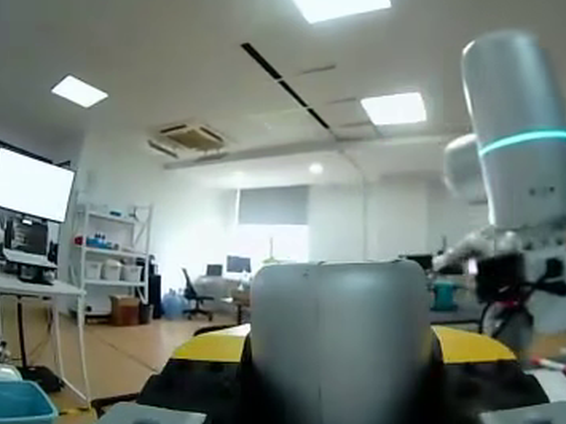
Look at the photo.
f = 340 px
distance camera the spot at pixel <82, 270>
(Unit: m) 3.71 m
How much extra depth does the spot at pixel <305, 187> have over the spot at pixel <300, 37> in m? 3.10 m
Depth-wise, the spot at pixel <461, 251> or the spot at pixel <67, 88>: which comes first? the spot at pixel <461, 251>
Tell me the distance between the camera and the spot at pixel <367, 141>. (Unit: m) 4.04 m
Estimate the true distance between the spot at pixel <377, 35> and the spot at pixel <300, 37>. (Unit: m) 0.58 m
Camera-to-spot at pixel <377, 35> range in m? 2.19 m
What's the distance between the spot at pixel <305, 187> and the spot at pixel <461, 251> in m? 4.00 m
